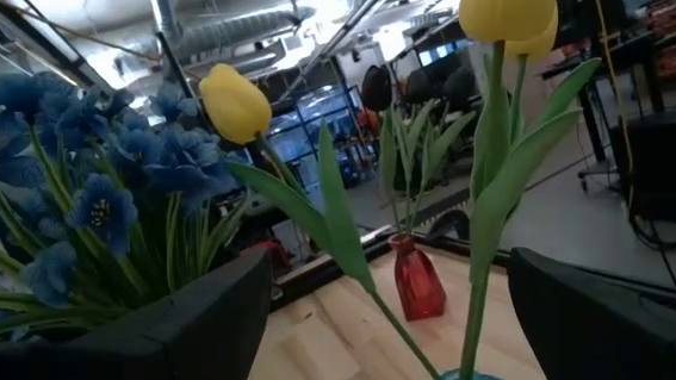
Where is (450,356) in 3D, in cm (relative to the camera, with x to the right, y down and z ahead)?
(12.0, 17.9, 40.3)

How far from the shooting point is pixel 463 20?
0.151 metres

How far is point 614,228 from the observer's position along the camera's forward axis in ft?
6.958

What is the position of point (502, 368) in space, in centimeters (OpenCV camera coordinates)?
(15.8, 17.1, 35.6)

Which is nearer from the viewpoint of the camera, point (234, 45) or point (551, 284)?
point (551, 284)

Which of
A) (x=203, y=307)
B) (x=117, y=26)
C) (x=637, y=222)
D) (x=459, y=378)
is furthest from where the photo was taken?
(x=117, y=26)

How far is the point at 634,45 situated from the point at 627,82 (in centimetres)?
40.4

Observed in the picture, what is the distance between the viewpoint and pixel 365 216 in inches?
172.75

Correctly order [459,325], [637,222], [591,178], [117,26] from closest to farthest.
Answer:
[459,325], [637,222], [591,178], [117,26]

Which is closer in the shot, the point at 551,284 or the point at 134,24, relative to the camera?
the point at 551,284

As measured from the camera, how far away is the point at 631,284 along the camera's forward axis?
376 mm

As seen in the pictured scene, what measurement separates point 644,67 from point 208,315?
121.51 inches

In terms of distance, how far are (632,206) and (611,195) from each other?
0.632m

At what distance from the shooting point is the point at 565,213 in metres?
2.568

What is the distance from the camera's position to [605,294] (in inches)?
2.83

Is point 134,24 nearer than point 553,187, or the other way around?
point 553,187

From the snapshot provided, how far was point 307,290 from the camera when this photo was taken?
0.737 metres

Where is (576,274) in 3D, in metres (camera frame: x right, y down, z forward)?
(0.053, 0.019, 0.082)

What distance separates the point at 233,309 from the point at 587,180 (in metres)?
3.512

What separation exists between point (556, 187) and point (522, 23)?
11.315 feet

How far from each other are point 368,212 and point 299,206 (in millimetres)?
4238

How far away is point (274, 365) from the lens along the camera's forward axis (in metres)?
0.528

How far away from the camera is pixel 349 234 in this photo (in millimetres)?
215
